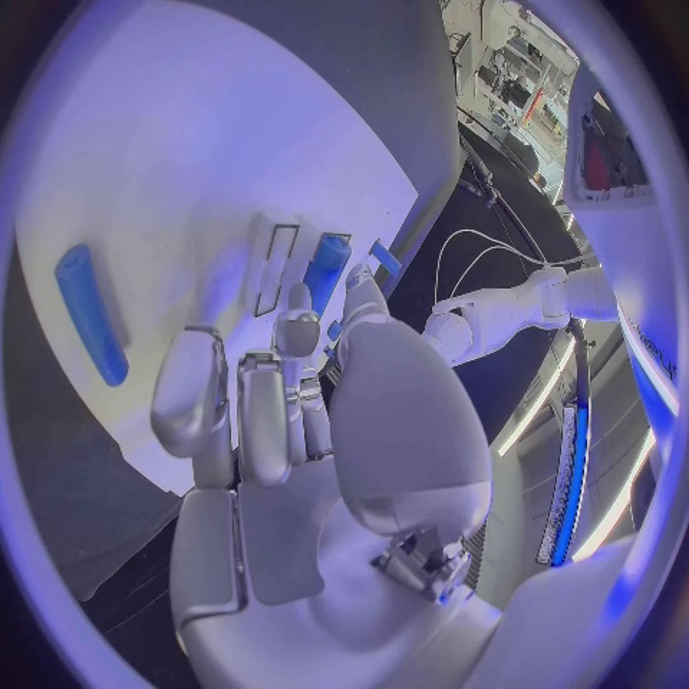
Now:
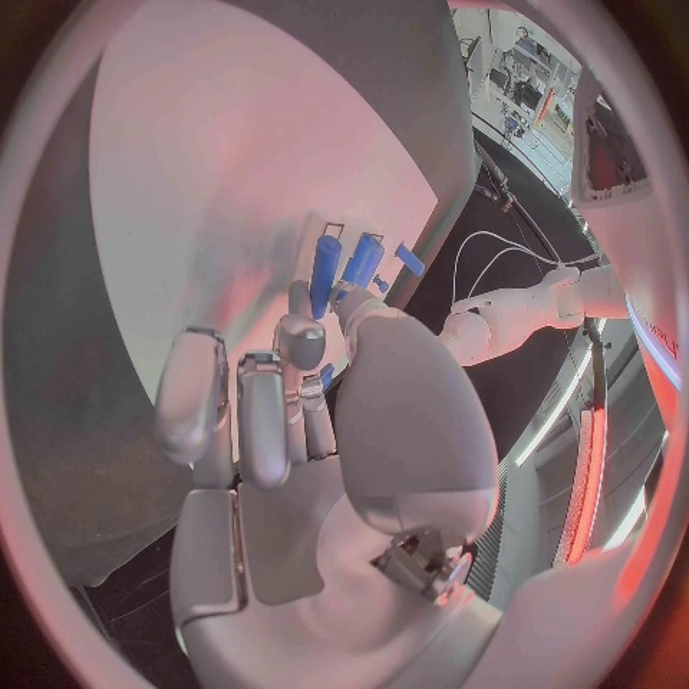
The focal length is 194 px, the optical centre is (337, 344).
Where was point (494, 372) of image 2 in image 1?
[475, 369]
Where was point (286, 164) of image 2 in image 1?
[220, 159]
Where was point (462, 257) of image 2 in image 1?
[445, 256]
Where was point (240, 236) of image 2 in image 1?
[171, 249]
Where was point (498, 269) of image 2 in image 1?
[482, 268]
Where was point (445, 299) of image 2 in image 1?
[426, 299]
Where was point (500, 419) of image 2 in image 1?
[482, 416]
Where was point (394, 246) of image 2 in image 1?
[367, 244]
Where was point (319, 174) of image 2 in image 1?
[265, 167]
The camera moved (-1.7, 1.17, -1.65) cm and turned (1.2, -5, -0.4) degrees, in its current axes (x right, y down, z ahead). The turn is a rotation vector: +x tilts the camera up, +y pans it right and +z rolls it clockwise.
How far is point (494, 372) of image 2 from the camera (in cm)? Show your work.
Same point in image 1: (475, 369)
Lens distortion: too large to triangulate
Estimated depth ≈ 80.0 cm
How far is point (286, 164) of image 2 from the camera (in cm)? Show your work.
Same point in image 1: (220, 159)
Lens distortion: too large to triangulate
Estimated depth ≈ 7.8 cm
